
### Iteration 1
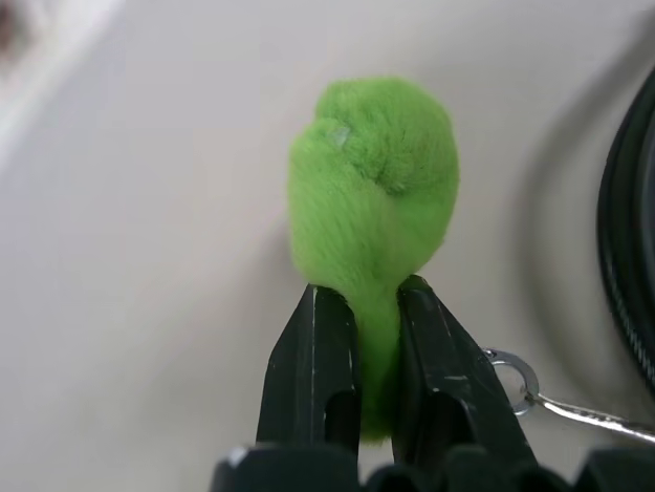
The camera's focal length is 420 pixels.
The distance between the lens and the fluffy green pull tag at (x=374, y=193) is 0.08 metres.

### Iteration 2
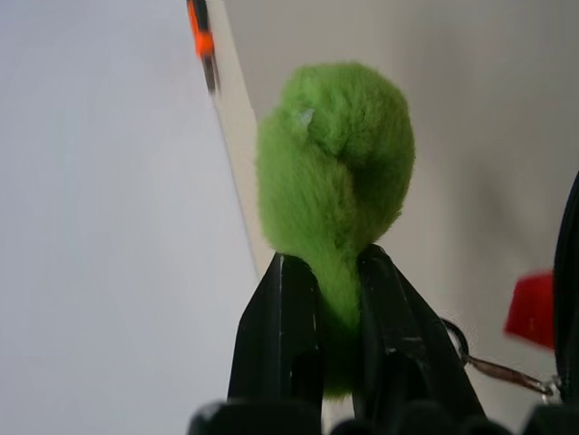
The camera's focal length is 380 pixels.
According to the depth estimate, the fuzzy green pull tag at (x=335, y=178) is 0.07 metres from the camera.

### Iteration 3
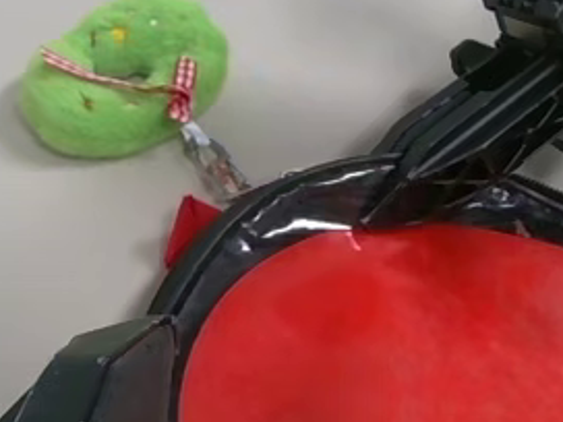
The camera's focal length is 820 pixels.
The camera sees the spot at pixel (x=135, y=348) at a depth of 0.08 metres.
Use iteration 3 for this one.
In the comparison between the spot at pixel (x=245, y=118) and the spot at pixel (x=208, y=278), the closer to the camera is the spot at pixel (x=208, y=278).
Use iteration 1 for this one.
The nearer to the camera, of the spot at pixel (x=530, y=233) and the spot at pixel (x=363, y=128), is the spot at pixel (x=363, y=128).
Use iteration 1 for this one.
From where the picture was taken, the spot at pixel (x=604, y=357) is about 0.10 metres away.
